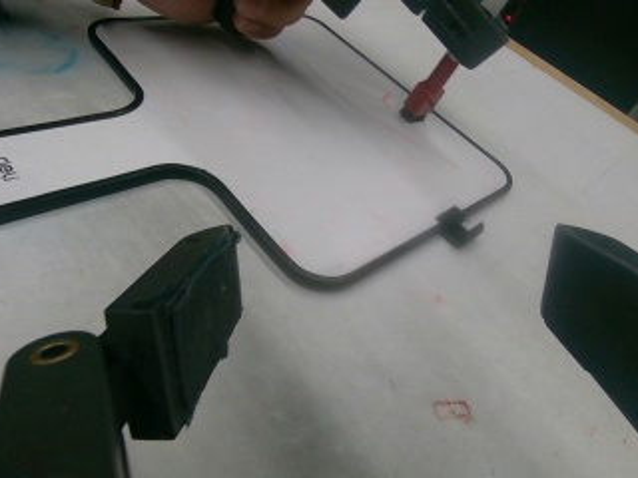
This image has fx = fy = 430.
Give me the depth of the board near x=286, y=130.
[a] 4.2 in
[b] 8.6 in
b
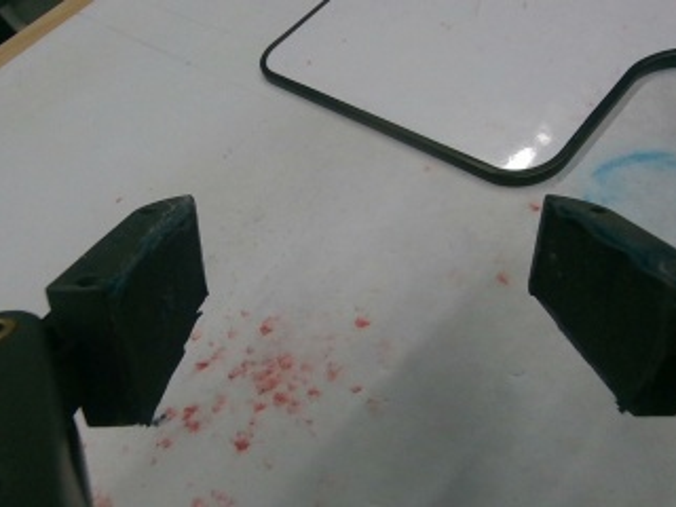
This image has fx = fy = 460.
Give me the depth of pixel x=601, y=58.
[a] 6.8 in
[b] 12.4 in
a
